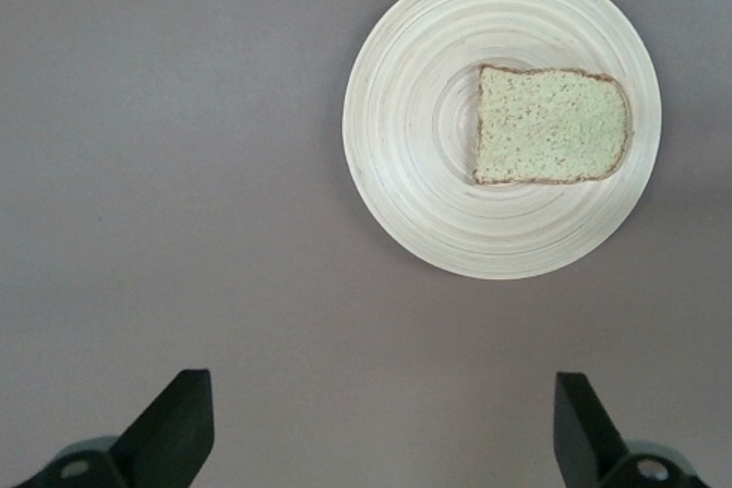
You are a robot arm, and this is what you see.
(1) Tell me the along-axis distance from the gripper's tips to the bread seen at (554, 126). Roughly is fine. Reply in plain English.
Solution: For the fingertips to be even with the bread seen at (554, 126), the arm must advance 40 cm.
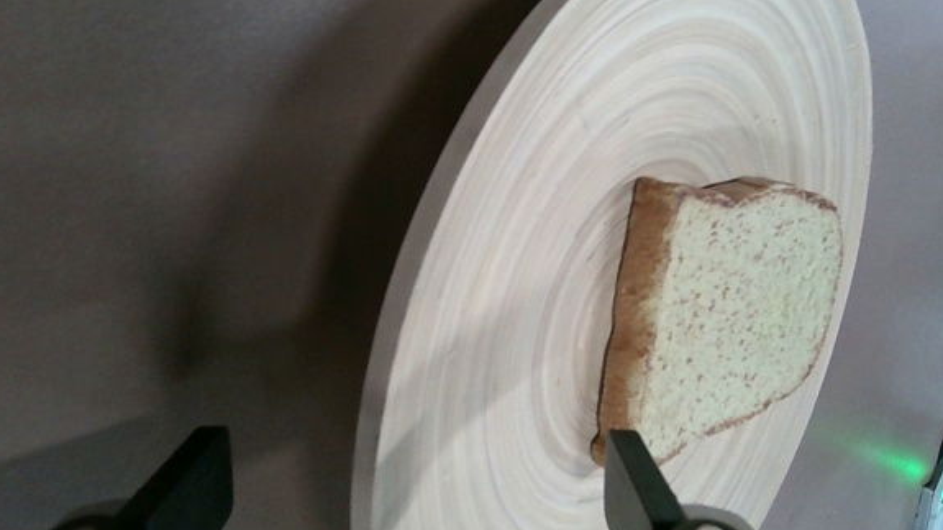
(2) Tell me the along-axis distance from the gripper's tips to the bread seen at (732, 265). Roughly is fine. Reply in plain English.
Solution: For the fingertips to be even with the bread seen at (732, 265), the arm must advance 10 cm.
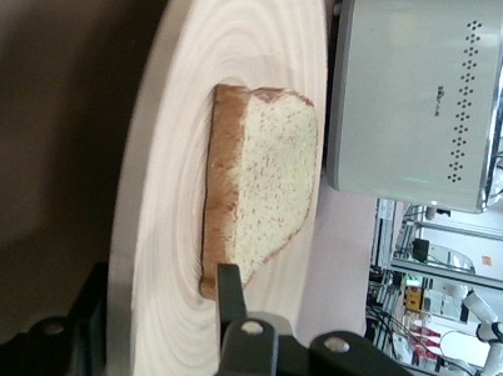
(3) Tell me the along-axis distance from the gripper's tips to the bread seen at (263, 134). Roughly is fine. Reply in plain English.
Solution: For the fingertips to be even with the bread seen at (263, 134), the arm must advance 10 cm.
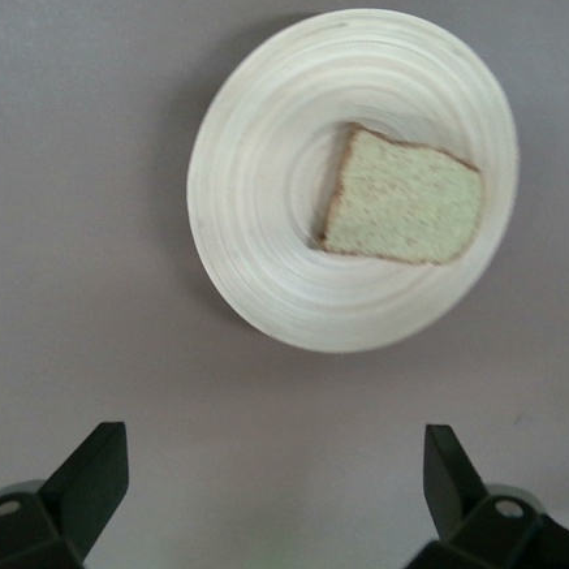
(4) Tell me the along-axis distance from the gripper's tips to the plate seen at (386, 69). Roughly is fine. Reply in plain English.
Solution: For the fingertips to be even with the plate seen at (386, 69), the arm must advance 28 cm.
